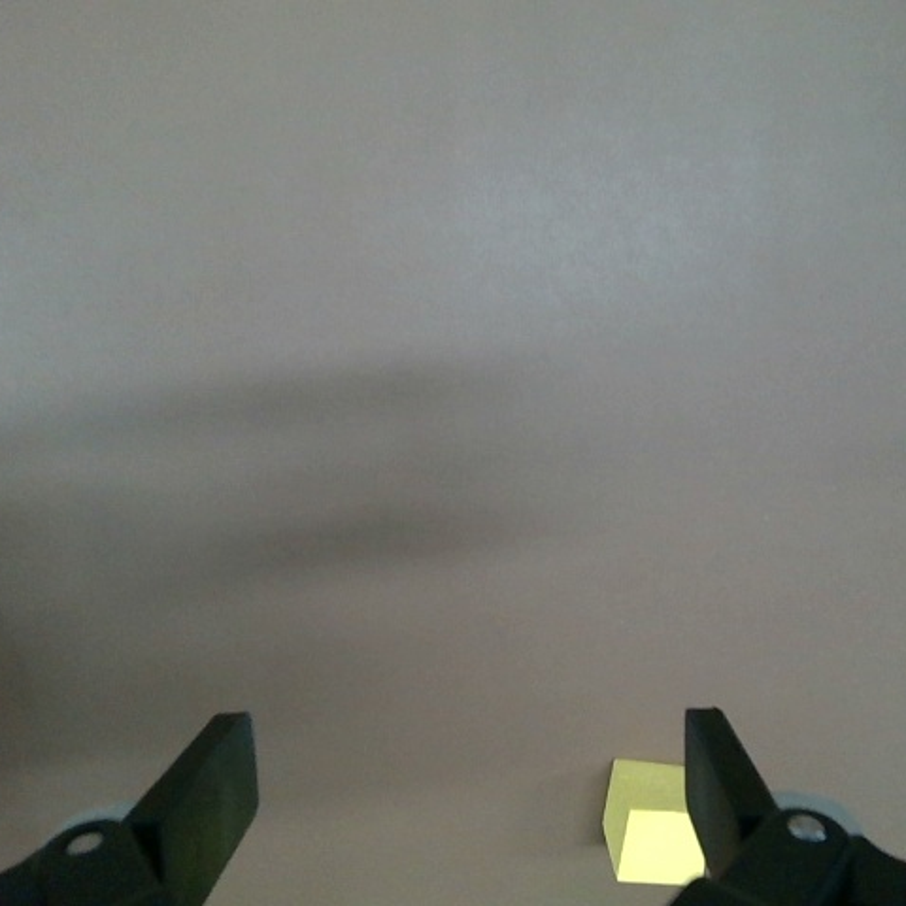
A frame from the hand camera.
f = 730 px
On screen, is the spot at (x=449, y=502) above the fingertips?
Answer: yes
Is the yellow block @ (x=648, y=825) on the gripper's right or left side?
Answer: right
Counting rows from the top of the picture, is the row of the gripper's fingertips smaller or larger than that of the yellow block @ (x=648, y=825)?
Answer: smaller
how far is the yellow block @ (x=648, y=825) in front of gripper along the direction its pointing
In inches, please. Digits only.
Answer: 12.5
